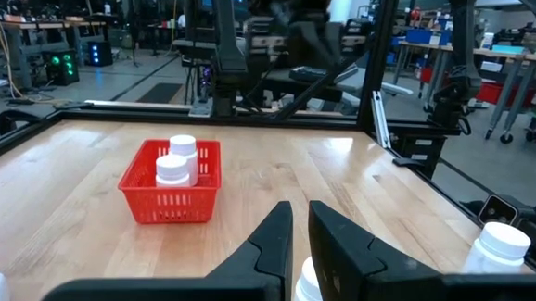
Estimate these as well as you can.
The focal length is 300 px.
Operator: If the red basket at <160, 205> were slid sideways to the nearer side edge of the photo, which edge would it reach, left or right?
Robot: left
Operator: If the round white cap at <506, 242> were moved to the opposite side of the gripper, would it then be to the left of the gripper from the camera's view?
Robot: yes
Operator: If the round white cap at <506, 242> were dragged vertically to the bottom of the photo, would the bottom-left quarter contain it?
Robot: no
